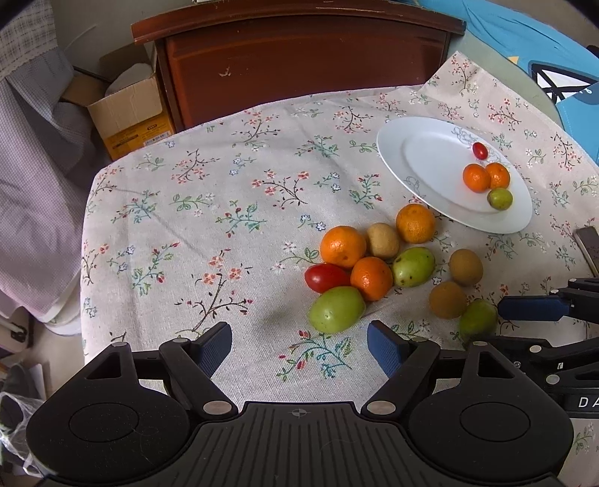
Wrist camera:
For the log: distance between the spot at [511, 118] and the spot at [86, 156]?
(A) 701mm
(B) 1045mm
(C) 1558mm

(A)

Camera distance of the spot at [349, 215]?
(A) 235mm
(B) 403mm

(A)

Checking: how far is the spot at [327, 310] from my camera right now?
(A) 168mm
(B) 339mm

(A)

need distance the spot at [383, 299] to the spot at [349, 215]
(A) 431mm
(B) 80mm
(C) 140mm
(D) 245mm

(B)

